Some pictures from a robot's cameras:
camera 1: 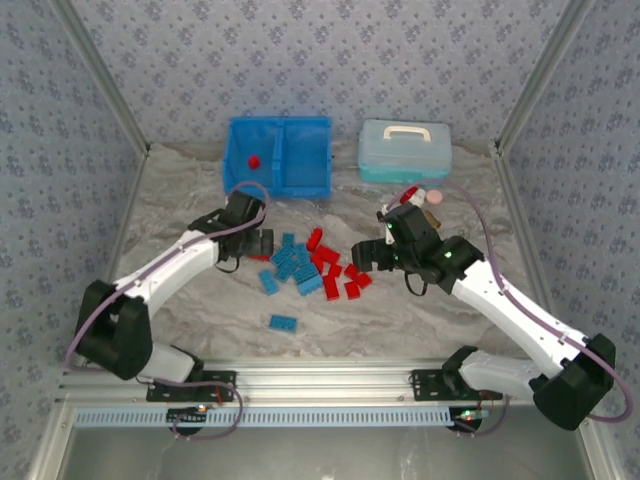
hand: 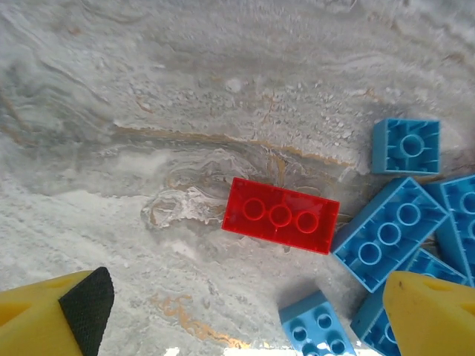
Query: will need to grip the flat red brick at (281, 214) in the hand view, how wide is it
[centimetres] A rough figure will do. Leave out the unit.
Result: 3
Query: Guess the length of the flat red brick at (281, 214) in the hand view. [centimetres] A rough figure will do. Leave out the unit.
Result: 6
